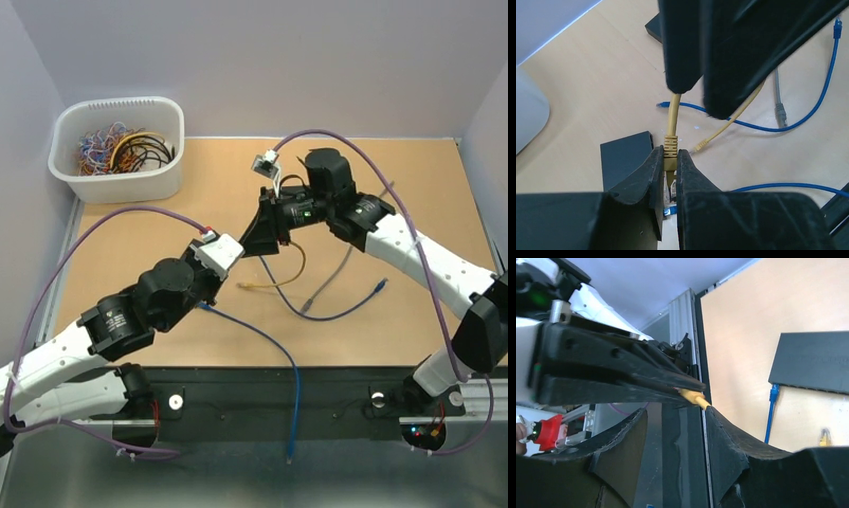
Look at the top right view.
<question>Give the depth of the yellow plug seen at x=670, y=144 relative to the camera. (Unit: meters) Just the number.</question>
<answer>0.137</answer>
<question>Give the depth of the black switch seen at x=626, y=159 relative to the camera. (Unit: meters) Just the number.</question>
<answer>0.395</answer>
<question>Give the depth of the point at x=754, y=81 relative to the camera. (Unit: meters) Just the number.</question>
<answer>0.083</answer>
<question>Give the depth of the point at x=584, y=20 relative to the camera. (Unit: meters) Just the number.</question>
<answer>0.586</answer>
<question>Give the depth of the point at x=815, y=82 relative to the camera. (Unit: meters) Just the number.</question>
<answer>0.397</answer>
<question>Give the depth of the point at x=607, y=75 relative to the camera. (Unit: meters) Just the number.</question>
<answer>0.504</answer>
